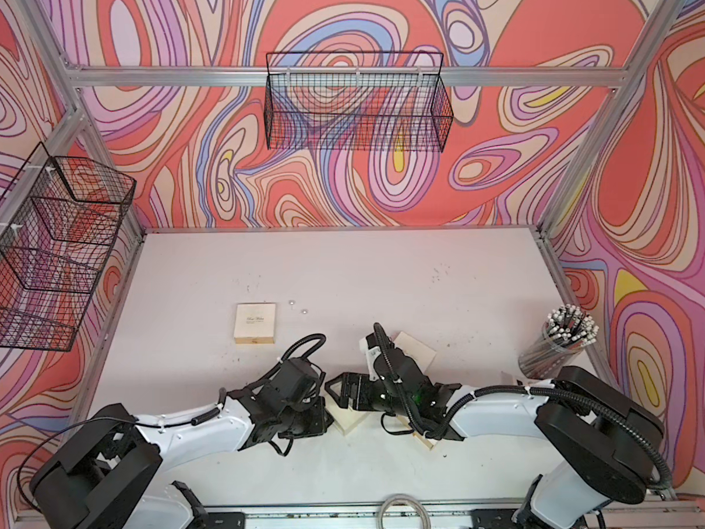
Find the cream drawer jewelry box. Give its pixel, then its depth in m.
(254, 323), 0.988 m
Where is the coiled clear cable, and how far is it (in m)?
(419, 504), 0.762 m
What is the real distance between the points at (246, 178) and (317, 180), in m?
0.189
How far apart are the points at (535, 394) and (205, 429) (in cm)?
41.2
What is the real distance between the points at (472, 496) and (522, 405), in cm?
37.0
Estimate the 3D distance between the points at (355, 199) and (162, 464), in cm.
88.7
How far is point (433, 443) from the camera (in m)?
0.819
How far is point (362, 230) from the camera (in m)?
1.250
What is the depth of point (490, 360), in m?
0.964
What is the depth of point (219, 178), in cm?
113.2
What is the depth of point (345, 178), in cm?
113.7
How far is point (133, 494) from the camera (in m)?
0.425
